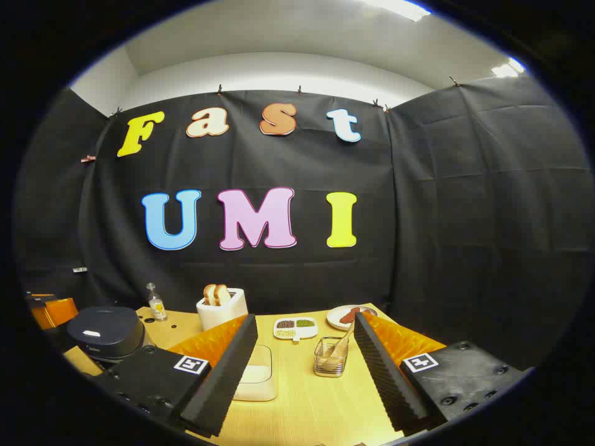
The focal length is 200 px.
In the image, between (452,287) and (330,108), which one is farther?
(330,108)

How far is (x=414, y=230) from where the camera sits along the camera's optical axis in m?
1.004

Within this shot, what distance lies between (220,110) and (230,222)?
738 mm

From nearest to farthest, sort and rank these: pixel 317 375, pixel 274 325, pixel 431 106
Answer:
pixel 317 375 < pixel 274 325 < pixel 431 106

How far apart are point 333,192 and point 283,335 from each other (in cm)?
79.4

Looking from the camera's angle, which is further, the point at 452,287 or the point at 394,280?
the point at 394,280

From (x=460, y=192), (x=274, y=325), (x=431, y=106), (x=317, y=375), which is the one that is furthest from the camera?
(x=431, y=106)

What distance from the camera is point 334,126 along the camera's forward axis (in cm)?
105.5

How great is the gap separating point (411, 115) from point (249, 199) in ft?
4.117

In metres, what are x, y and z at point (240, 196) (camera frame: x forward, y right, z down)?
(0.893, -0.269, -0.144)

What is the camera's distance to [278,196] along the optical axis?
36.98 inches

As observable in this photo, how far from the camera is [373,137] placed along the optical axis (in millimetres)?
1126

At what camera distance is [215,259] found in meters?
0.855

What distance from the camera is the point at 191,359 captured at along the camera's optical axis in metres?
0.062

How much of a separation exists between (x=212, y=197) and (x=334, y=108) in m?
0.983

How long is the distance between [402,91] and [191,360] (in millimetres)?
2242

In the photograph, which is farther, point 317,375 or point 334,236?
point 334,236

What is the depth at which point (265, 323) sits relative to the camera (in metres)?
0.703

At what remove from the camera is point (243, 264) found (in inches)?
34.75

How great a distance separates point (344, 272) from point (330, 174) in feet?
1.952

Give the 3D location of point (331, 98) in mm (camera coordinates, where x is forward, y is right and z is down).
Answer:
(1074, 221, -955)

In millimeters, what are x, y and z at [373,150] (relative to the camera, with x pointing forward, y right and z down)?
(1114, 476, -524)

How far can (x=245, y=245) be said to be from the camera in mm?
890
